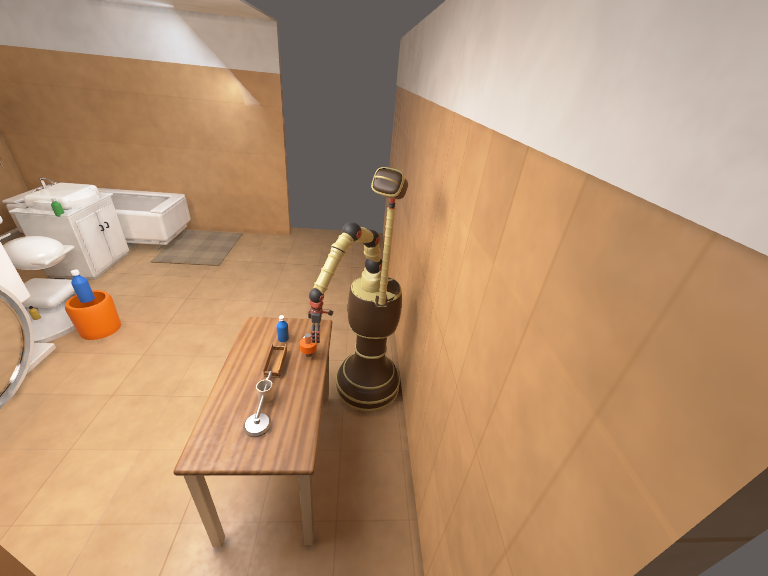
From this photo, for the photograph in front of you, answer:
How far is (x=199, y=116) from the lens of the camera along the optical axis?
4444mm

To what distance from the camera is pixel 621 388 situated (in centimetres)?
58.7

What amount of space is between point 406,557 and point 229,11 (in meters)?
5.003

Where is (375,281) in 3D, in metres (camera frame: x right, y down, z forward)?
(-0.057, -0.044, 2.299)

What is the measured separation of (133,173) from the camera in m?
4.781

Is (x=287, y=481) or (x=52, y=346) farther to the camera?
(x=52, y=346)

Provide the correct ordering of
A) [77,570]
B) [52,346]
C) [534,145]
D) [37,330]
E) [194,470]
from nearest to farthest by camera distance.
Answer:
1. [534,145]
2. [194,470]
3. [77,570]
4. [52,346]
5. [37,330]

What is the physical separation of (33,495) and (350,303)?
2203 millimetres

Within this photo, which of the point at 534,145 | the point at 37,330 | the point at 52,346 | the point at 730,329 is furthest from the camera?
the point at 37,330

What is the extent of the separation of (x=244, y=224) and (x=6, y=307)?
10.032ft

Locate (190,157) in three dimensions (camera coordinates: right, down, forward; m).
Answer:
(-2.679, -1.807, 4.707)

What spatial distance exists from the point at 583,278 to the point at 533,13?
2.551 feet

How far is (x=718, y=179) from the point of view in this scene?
0.437m

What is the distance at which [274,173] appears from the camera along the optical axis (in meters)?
4.879

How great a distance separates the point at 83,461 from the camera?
7.281 ft

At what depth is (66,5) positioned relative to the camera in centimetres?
378.8

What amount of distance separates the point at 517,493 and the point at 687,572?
1.321 ft

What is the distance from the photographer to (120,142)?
14.963ft

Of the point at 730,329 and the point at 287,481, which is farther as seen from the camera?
the point at 287,481

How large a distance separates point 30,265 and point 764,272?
183.44 inches

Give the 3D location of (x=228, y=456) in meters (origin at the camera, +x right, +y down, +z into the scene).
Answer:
(-0.698, 0.757, 1.527)

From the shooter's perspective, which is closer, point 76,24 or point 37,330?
point 37,330

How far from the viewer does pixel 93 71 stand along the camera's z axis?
4127 mm
